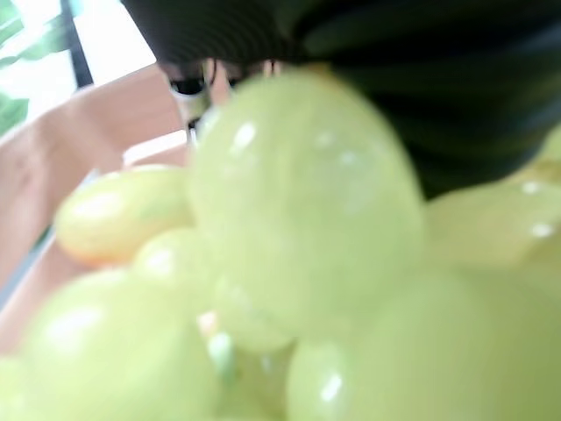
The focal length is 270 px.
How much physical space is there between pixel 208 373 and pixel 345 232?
45 millimetres

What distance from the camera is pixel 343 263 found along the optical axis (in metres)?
0.061

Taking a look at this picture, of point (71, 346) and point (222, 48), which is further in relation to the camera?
point (71, 346)

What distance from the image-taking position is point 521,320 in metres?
0.056

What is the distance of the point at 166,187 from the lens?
87 mm

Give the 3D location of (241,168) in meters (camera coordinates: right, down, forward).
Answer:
(-0.010, -0.013, 0.061)

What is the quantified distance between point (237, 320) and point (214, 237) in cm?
2.1

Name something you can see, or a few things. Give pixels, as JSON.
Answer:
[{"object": "grapes", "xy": [298, 201]}]

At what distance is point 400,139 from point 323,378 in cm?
6.1

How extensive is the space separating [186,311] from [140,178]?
0.049m

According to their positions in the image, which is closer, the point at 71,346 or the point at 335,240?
the point at 335,240

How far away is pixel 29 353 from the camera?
7.0 cm

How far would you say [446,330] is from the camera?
0.058 metres

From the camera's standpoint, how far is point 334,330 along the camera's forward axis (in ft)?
0.207

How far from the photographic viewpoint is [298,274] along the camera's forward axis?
0.204ft

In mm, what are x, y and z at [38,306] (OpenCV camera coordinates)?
(-170, 55, 187)

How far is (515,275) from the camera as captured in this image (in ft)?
0.210
